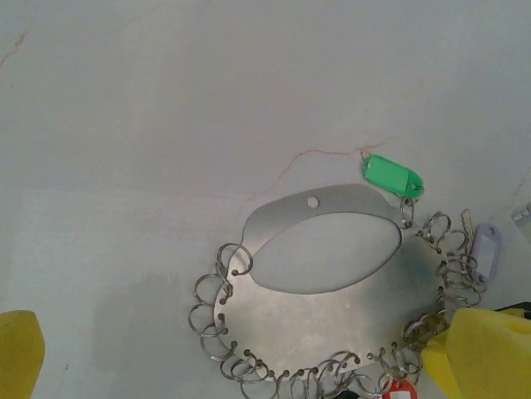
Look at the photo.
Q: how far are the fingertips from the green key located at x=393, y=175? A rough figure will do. 24 cm
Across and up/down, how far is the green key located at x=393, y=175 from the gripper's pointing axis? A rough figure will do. 11 cm to the right, 6 cm down
